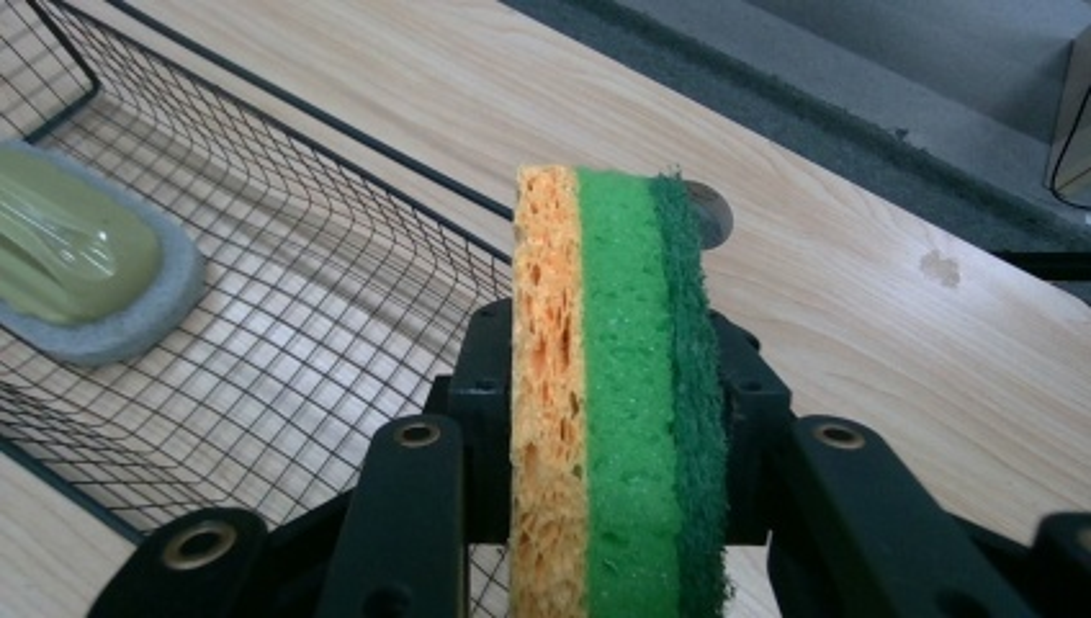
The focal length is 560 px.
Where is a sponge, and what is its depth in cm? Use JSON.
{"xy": [618, 451], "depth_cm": 6.7}
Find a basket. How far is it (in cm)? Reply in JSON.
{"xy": [230, 421], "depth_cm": 25.3}
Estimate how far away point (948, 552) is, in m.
0.053
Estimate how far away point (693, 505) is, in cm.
6.5
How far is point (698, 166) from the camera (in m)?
0.350
